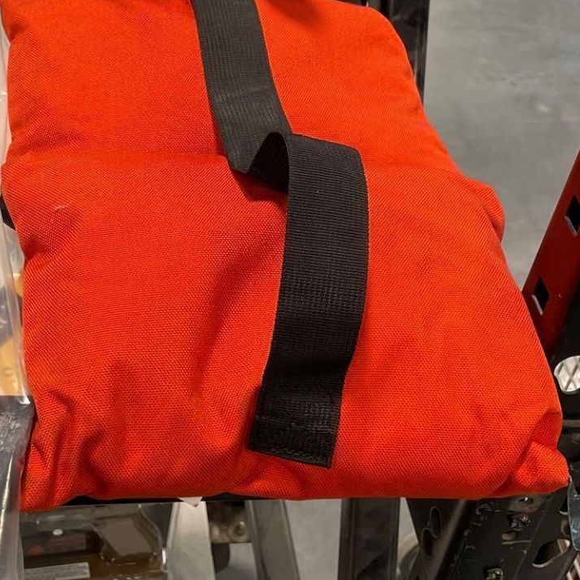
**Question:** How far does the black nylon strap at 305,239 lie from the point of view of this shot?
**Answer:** From the look of it, the black nylon strap at 305,239 is 0.714 m from the camera.

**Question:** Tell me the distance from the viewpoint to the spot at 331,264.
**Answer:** From the viewpoint of this photo, the spot at 331,264 is 0.706 m away.

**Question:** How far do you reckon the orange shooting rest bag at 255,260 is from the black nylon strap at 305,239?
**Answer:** A straight line from the orange shooting rest bag at 255,260 to the black nylon strap at 305,239 would be 0.028 m long.

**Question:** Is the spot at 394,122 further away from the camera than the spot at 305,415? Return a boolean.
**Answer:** True

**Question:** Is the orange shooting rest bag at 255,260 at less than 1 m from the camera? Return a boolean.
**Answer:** True

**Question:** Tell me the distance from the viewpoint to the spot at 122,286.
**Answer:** The camera is separated from the spot at 122,286 by 0.705 m.

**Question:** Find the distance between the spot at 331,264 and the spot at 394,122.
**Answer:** A string stretched from the spot at 331,264 to the spot at 394,122 would measure 0.158 m.

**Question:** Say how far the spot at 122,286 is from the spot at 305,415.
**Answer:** The spot at 122,286 and the spot at 305,415 sit about 0.107 m from each other.

